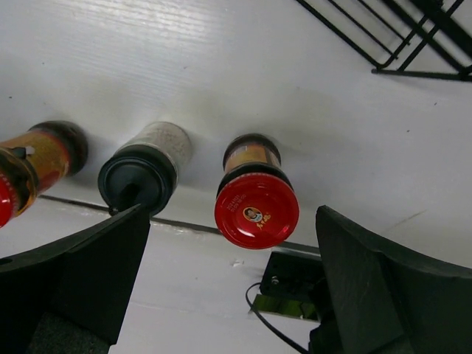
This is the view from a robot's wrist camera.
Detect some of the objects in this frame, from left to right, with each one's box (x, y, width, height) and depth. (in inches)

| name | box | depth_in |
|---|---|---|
| black lid bottle | [98, 122, 94, 94] | 9.2 |
| red lid glass jar | [215, 133, 84, 116] | 8.7 |
| black wire rack | [295, 0, 177, 82] | 11.4 |

